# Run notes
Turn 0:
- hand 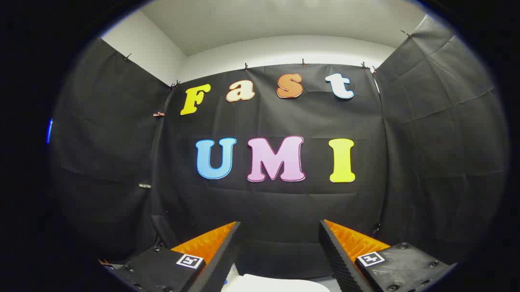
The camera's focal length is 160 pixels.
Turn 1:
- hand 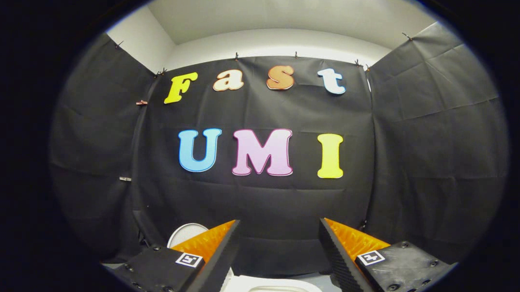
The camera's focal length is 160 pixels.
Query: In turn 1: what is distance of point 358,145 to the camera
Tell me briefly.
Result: Point 358,145 lies at roughly 85.7 cm from the camera.
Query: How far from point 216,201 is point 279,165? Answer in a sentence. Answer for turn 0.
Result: The real-world distance between point 279,165 and point 216,201 is approximately 48.9 cm.
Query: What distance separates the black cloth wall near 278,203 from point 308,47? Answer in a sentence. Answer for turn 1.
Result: A string stretched from the black cloth wall near 278,203 to point 308,47 would measure 160.5 cm.
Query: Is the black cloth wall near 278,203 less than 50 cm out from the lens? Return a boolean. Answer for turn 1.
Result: false
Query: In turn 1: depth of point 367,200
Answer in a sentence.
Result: From where the picture was taken, point 367,200 is about 78.0 cm away.
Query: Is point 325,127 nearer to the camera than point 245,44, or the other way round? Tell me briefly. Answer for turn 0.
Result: Depth-wise, of point 245,44 and point 325,127, the nearer is point 325,127.
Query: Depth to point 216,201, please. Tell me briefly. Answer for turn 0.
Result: The image puts point 216,201 at a depth of 95.5 cm.
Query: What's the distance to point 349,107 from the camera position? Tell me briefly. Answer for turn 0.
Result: Point 349,107 sits 94.4 cm from the camera.
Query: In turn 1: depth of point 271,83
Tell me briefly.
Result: From the lens, point 271,83 is about 105.7 cm away.
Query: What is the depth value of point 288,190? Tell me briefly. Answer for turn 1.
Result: Point 288,190 is at a depth of 82.2 cm.
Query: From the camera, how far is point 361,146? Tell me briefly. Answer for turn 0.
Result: The distance from the camera to point 361,146 is 84.4 cm.
